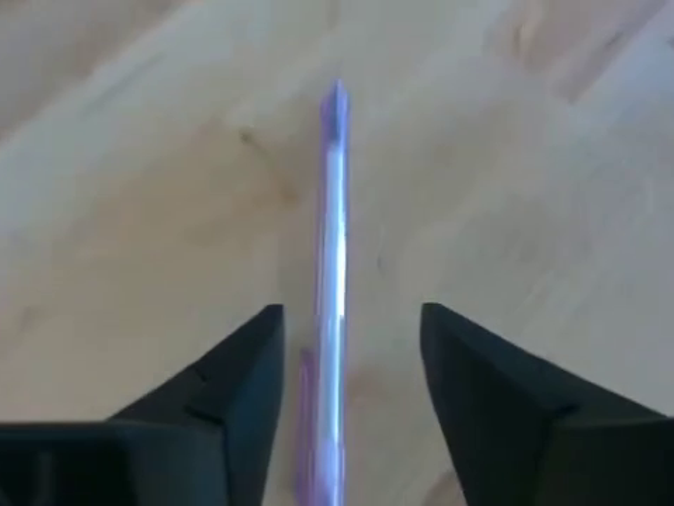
Along the camera's viewing axis, the surface at [285, 432] is 0.131 m out.
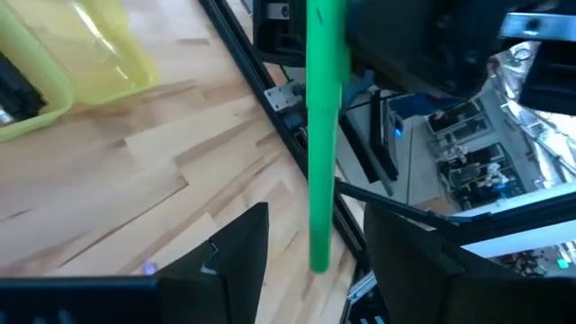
Along the camera's viewing axis, the surface at [367, 266] is 0.671 m out.
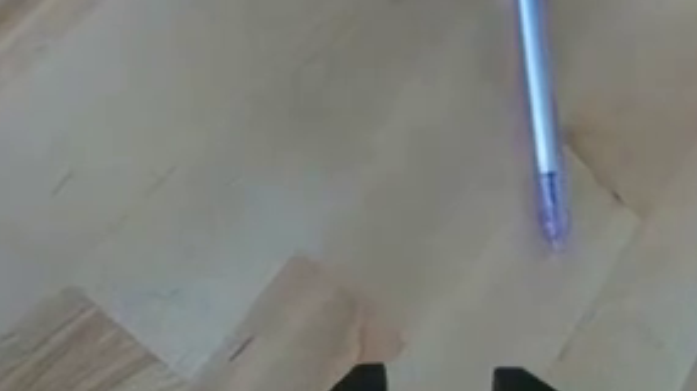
Along the camera's viewing axis, the surface at [424, 370] is 0.233 m out.
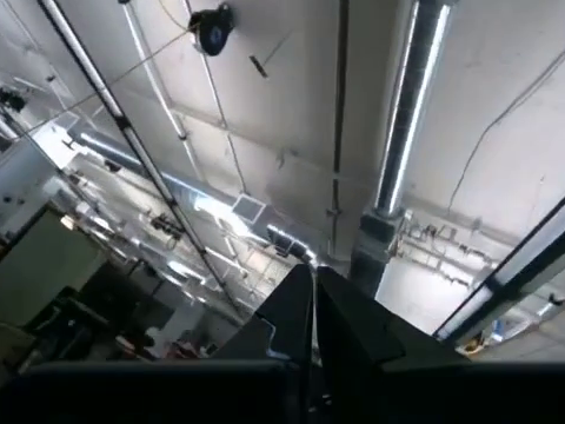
Along the camera's viewing axis, the surface at [155, 54] is 3.192 m out.
